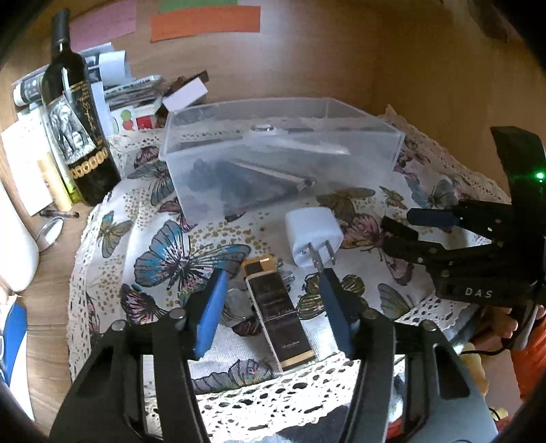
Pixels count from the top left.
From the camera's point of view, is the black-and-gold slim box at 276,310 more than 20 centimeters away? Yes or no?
No
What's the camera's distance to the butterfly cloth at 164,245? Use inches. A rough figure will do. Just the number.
6
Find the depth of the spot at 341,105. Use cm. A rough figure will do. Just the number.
28
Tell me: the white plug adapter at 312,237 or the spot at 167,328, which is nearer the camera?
spot at 167,328
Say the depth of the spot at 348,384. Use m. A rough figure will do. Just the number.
0.09
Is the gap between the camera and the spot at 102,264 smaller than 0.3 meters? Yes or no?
Yes
